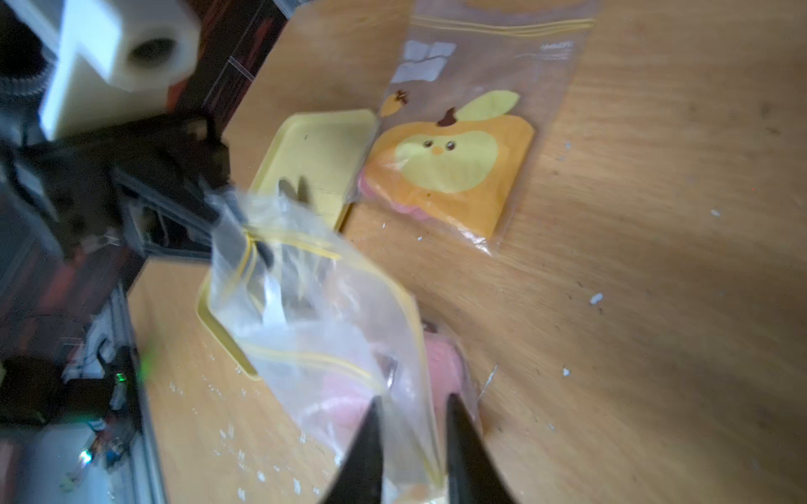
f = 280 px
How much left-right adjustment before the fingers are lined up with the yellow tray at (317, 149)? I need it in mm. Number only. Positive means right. -127
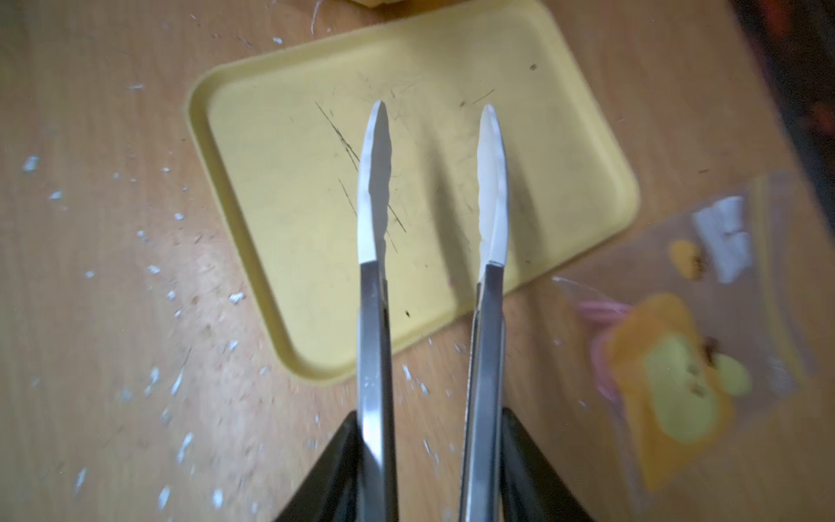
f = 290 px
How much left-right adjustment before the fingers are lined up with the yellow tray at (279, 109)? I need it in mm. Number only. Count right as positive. -109
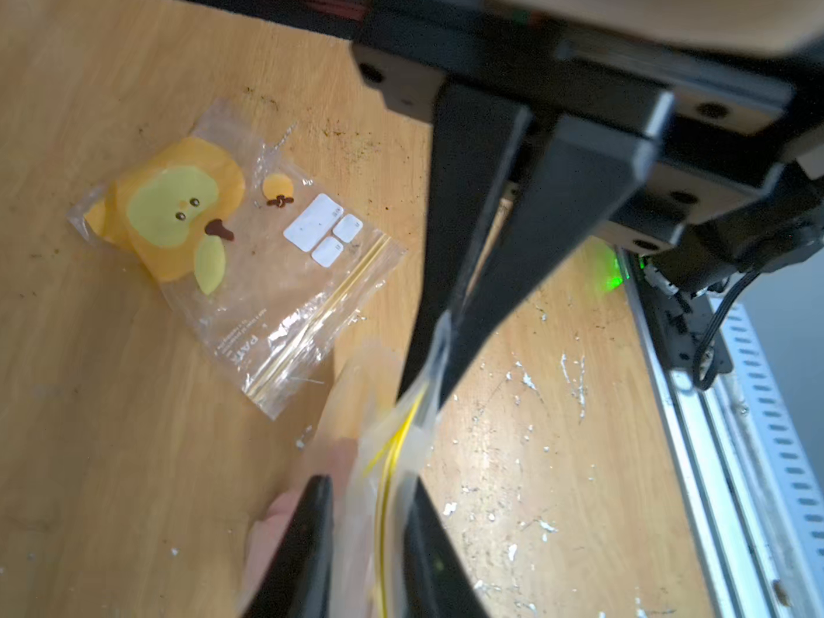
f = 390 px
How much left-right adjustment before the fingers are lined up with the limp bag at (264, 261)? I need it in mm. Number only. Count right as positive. -78
